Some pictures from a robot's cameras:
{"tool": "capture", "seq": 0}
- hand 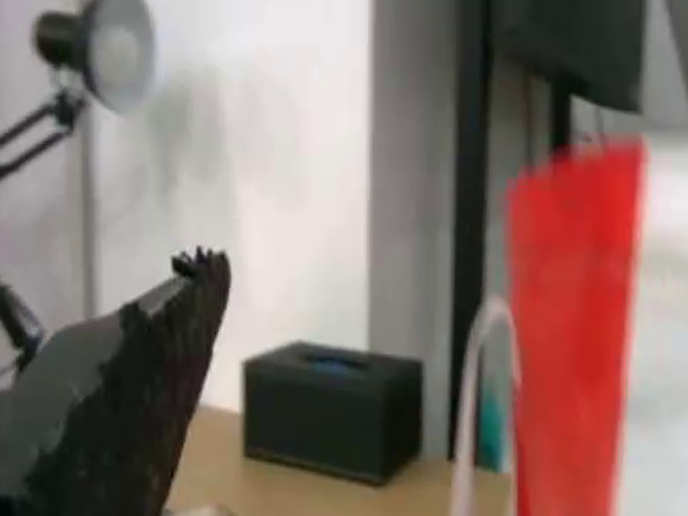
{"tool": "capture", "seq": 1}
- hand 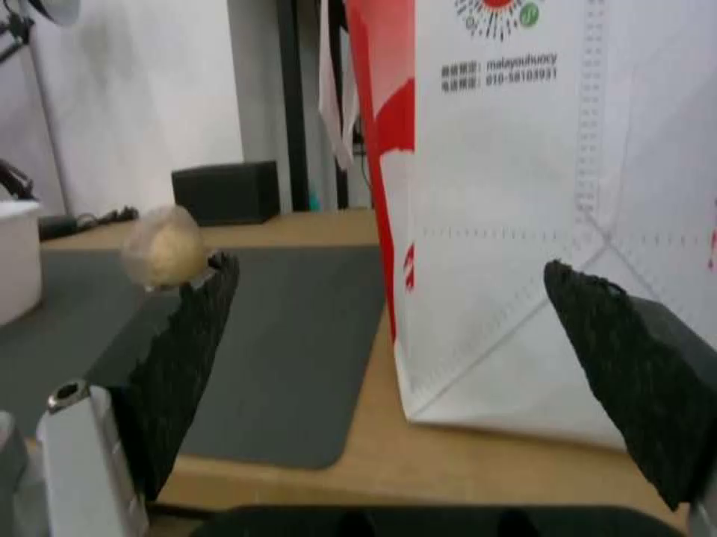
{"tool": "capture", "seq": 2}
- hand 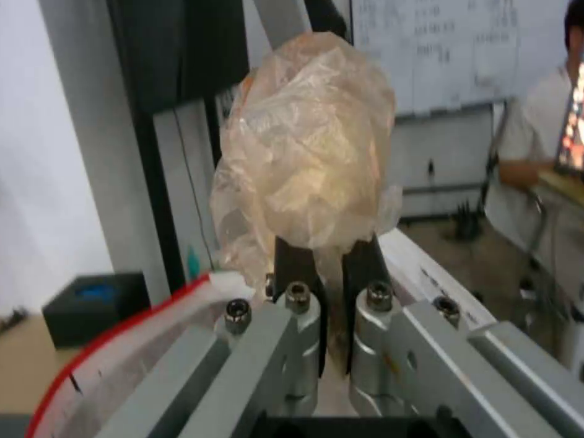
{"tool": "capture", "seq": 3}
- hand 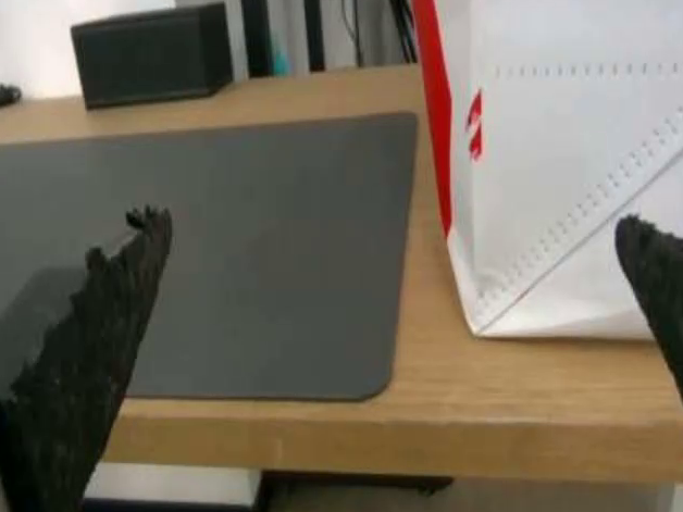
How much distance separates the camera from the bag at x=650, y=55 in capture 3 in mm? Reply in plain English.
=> The camera's distance to the bag at x=650, y=55 in capture 3 comes out to 197mm.
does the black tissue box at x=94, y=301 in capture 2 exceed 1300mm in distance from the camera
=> nope
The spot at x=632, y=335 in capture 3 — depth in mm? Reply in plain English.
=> The camera sees the spot at x=632, y=335 in capture 3 at a depth of 223mm.
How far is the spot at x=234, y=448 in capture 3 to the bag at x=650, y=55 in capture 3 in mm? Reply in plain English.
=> The actual distance between the spot at x=234, y=448 in capture 3 and the bag at x=650, y=55 in capture 3 is close to 213mm.
